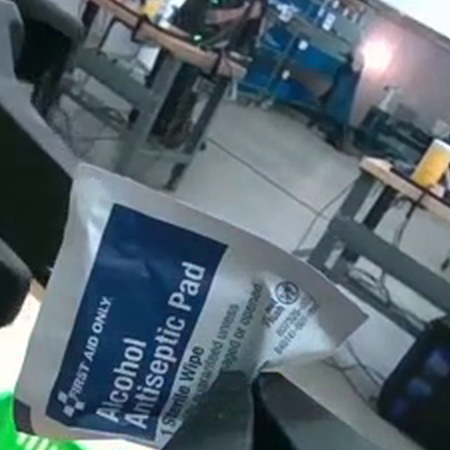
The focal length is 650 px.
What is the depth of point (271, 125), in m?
5.246
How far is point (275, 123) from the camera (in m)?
5.250
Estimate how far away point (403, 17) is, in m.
4.525
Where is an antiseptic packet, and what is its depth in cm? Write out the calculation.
Location: (127, 349)
Edge pixels: (45, 295), (290, 363)
Size in pixels = √((290 - 45)² + (363 - 295)²) = 254 px
Physical size ≈ 4.0 cm
Distance = focal length · physical size / size in pixels = 650 · 4.0 / 254 = 10.2 cm
